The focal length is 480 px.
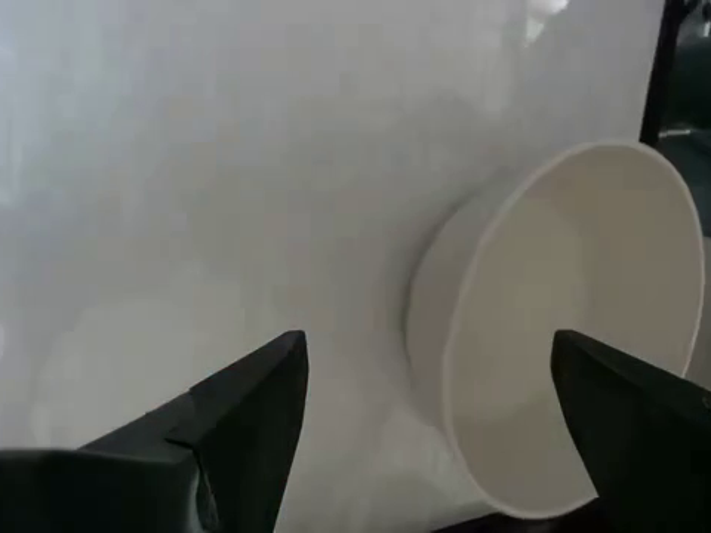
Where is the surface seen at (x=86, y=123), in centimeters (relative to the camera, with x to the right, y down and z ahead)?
(-8.3, -4.4, 15.4)

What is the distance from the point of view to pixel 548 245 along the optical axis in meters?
0.26

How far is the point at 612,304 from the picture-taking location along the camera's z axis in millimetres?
286

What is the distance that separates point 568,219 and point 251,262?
18.1 centimetres

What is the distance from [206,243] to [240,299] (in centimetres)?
2.5

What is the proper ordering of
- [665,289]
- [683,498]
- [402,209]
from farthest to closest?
[665,289] → [402,209] → [683,498]

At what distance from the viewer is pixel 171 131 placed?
16.5 centimetres

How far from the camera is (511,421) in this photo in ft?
0.91

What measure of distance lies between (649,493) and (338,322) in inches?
5.90

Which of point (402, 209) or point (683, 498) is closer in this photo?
point (683, 498)

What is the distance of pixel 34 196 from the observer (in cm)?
15.2

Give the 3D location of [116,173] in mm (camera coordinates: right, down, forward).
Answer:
(-77, -30, 160)

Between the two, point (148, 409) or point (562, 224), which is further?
point (562, 224)

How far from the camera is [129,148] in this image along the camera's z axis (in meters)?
0.16

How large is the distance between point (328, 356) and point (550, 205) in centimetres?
14.6

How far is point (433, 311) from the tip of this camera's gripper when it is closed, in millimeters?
103

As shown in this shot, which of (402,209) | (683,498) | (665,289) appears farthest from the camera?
(665,289)

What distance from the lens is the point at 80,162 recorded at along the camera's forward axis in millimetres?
155

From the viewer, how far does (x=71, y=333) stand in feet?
0.54

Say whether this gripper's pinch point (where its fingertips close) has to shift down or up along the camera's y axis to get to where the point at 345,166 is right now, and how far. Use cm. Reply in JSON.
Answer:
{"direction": "up", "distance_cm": 6.1}

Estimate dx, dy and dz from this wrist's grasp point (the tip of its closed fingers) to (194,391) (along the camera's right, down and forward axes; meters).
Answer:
(-0.042, 0.000, -0.032)

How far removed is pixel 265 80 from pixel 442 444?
0.20 m

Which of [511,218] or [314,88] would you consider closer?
[314,88]

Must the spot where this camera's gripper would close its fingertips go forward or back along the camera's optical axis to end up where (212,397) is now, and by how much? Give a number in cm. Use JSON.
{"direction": "back", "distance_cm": 3.4}

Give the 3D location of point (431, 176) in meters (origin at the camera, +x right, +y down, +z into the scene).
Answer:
(0.035, -0.041, 0.217)

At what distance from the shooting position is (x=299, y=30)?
0.18 m

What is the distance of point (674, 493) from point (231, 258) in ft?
0.51
